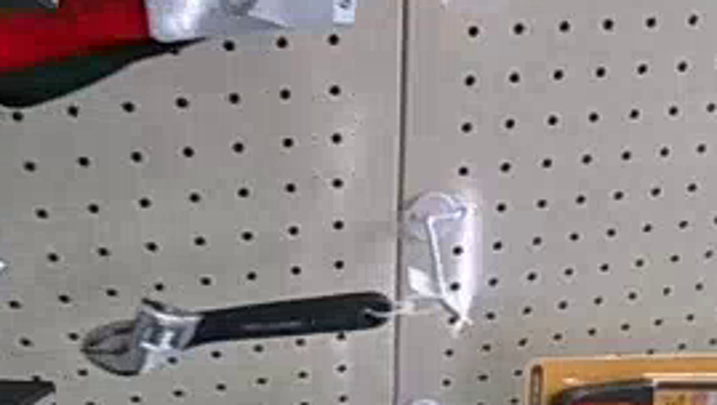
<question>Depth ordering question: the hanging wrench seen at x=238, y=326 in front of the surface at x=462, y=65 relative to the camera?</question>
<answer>yes</answer>
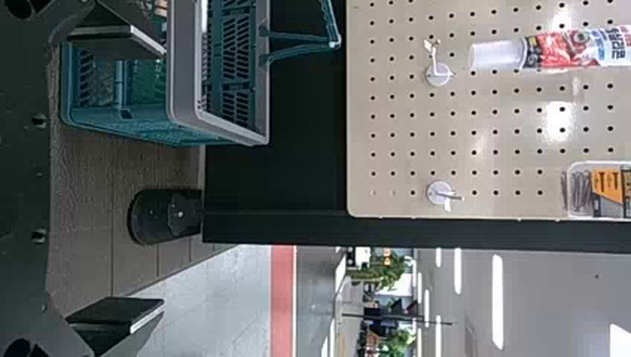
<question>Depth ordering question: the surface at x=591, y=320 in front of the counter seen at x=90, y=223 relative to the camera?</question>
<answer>no</answer>
